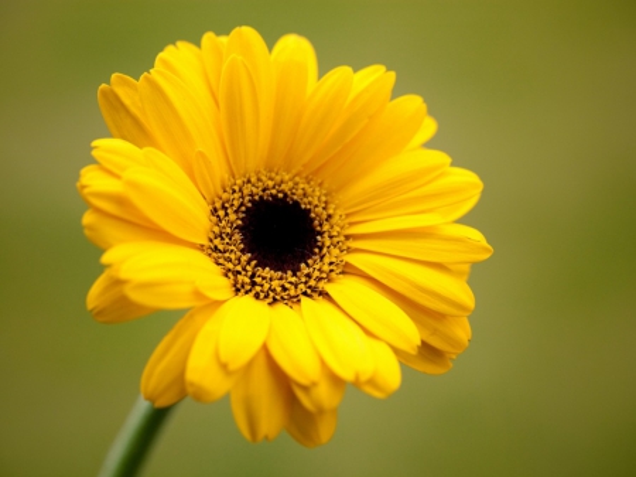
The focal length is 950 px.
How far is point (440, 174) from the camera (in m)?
0.198
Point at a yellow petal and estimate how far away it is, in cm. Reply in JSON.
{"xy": [260, 79], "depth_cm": 19.2}
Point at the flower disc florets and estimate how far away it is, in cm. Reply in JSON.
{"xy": [277, 237], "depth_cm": 21.6}
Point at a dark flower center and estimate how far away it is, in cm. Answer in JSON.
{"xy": [279, 234], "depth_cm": 21.7}
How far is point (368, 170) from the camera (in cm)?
20.6
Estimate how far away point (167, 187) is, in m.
0.177
